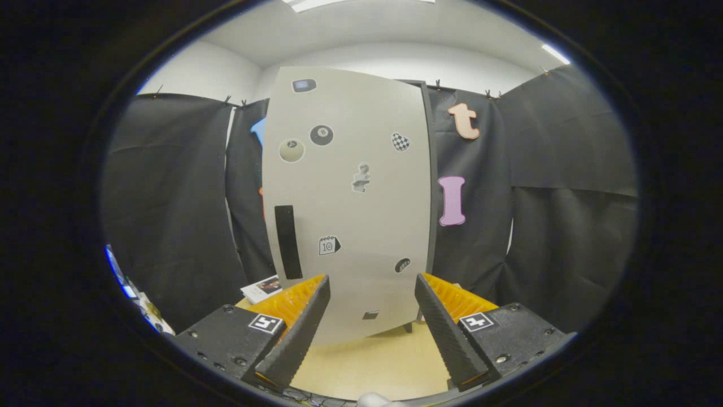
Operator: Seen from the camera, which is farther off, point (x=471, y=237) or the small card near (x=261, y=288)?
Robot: It would be point (x=471, y=237).
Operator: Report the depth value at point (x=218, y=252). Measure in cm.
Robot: Point (x=218, y=252) sits about 85.5cm away.
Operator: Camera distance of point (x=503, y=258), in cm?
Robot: Its depth is about 100.3cm.
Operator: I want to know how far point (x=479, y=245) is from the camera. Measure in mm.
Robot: Looks like 1018mm.
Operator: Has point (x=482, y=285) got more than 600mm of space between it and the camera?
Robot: Yes
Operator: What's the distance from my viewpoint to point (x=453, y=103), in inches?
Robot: Close to 35.9in.
